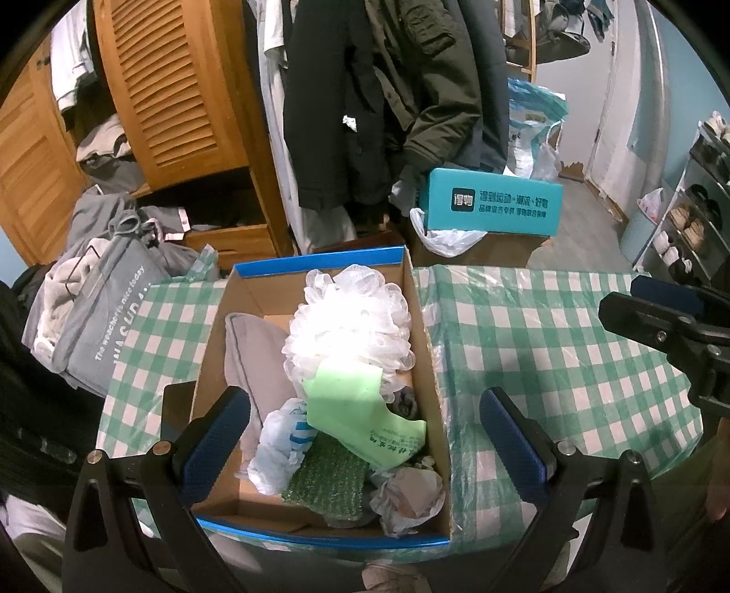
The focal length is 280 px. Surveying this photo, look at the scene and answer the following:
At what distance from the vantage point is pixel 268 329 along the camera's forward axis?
0.340m

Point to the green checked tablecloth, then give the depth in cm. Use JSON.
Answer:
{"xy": [547, 356], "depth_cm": 34.3}

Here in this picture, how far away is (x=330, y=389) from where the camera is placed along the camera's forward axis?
0.228 m

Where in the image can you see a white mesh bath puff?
[351,319]

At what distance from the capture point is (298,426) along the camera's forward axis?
0.694ft

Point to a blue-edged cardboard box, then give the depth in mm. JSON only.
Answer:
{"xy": [424, 365], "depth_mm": 260}

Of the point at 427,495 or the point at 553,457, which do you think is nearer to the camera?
the point at 553,457

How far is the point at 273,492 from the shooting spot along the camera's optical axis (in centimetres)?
18.9

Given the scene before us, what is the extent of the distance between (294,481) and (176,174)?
83.4 cm

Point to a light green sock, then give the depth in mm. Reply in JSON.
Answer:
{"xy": [360, 410], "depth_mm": 230}

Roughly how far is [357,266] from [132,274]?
0.512 meters

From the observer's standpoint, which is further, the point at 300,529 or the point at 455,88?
the point at 455,88

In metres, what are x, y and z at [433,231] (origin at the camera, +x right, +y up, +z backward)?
(0.152, 0.164, -0.574)

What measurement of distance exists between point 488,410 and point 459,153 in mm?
585

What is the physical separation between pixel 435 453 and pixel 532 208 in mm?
577

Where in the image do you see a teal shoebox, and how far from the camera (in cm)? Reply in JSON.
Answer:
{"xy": [493, 203], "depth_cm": 52.8}

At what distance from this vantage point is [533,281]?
40.5 cm

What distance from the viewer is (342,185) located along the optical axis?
1.910ft

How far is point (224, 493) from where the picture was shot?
229 millimetres

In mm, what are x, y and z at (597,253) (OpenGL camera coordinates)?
(1104, 253, -956)

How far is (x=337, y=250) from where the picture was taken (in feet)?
2.818

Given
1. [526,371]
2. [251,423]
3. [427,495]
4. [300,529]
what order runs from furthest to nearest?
[526,371] → [251,423] → [300,529] → [427,495]

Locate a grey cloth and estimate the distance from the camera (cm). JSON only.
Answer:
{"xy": [256, 356], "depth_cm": 30.1}
